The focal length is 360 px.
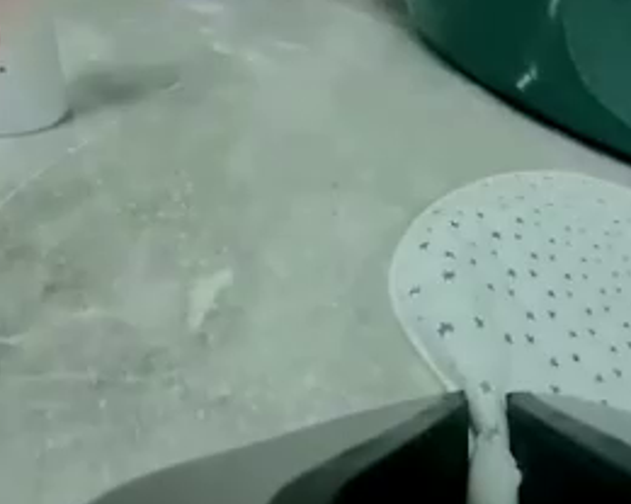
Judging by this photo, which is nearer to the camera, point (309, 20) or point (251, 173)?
point (251, 173)

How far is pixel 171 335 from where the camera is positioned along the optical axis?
0.15 m

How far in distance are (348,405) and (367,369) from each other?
16 mm

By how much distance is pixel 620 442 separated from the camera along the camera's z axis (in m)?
0.06

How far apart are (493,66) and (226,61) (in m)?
0.24

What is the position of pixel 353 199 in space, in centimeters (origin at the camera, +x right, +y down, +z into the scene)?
(2.0, -2.9, 20.7)

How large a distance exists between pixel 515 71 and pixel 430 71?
0.09m

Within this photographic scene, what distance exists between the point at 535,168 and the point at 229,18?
35.2 centimetres

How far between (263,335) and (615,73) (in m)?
0.32

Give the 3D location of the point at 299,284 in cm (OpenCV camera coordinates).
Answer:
(-0.7, 1.4, 17.1)

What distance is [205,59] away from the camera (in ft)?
0.99

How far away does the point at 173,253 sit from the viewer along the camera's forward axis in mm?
179

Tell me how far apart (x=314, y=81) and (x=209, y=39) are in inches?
4.65

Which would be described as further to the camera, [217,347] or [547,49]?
[547,49]

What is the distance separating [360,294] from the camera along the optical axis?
0.551 ft

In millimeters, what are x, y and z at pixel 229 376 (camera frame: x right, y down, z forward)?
(-33, 45, 144)

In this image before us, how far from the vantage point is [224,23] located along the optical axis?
1.189 ft

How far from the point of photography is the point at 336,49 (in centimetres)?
34.8

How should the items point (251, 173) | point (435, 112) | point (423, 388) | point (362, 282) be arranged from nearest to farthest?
point (423, 388) → point (362, 282) → point (251, 173) → point (435, 112)

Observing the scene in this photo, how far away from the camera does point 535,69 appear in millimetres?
261

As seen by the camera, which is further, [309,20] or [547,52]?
[309,20]

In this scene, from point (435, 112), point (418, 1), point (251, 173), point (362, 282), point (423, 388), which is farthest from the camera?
point (418, 1)

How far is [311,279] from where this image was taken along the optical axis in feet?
0.57
